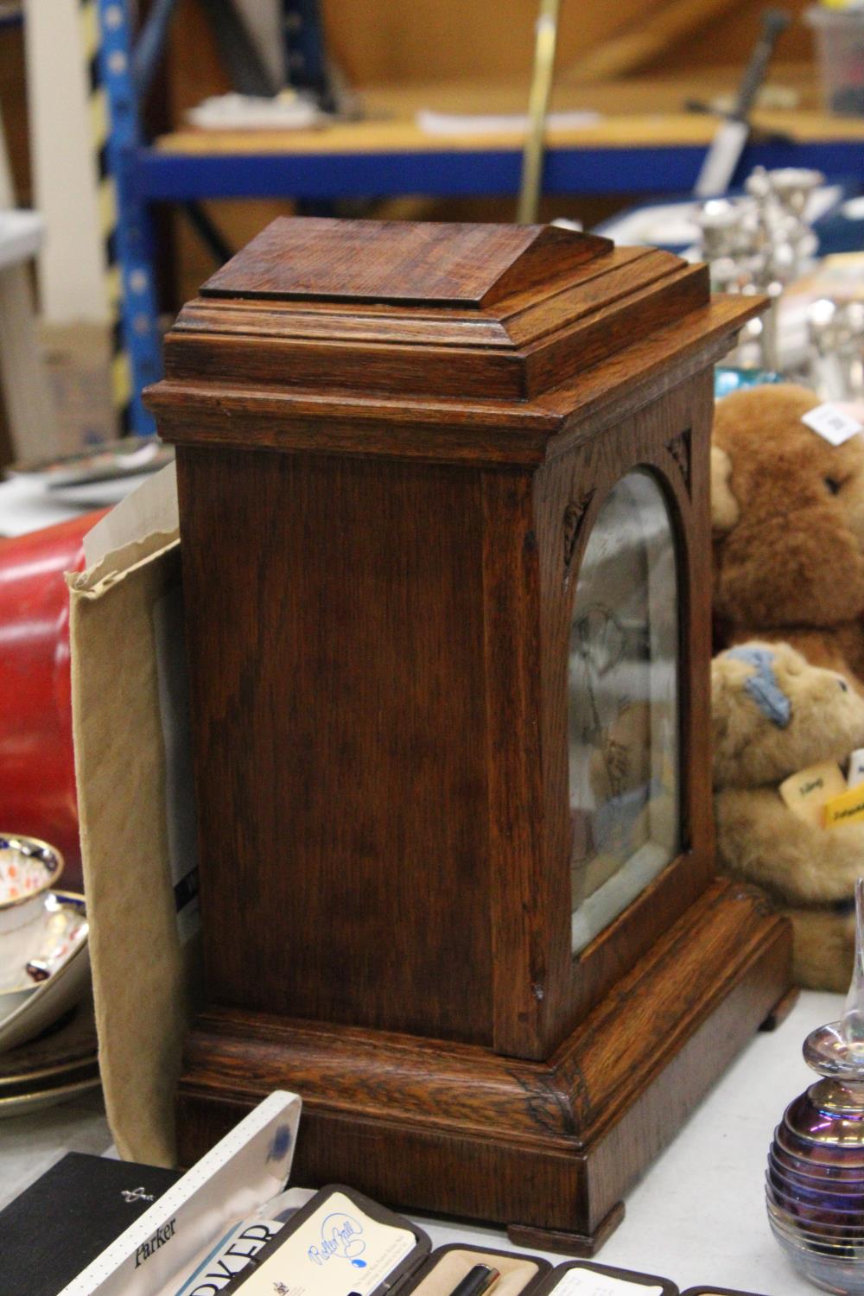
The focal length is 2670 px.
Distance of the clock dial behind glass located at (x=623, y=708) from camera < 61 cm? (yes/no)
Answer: no
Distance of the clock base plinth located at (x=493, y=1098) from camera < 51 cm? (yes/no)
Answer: no
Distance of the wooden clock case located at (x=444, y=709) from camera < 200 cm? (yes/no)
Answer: yes
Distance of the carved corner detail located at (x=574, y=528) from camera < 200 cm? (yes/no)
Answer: yes
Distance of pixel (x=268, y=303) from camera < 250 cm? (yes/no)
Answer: yes
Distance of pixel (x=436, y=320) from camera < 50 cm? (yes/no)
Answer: no
